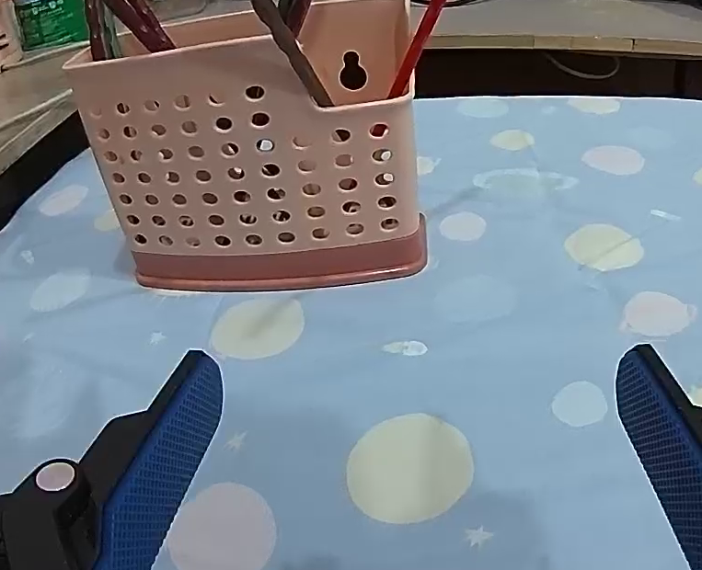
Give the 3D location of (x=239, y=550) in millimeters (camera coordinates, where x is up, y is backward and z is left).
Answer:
(-107, -210, 47)

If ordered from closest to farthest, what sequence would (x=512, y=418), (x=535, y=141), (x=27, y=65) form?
(x=512, y=418)
(x=535, y=141)
(x=27, y=65)

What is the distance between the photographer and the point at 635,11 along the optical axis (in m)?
0.627

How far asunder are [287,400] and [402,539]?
0.089 metres

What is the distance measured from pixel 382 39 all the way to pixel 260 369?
18.7 cm

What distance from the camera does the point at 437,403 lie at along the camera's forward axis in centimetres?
25.3

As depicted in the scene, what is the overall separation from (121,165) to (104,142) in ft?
0.054

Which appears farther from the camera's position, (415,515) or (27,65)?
(27,65)

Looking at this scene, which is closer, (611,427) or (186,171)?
(611,427)

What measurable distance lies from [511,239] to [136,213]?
22.5cm

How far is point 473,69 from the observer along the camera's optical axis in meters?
0.622

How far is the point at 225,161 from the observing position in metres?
0.283

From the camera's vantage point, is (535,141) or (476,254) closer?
(476,254)

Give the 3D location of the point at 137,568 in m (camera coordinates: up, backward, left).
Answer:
(-0.045, -0.077, 0.034)

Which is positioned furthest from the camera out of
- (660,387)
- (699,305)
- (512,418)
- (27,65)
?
(27,65)

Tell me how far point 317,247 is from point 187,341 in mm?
90

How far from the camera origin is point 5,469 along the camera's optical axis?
0.246 m

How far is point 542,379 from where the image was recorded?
0.252m

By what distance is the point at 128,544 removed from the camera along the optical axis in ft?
0.247

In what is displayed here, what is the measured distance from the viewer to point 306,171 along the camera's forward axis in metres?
0.287

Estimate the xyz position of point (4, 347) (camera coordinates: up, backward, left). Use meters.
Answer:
(-0.046, -0.315, 0.222)

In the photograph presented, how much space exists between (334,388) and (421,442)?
5.1 centimetres

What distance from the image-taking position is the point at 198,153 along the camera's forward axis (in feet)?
0.938
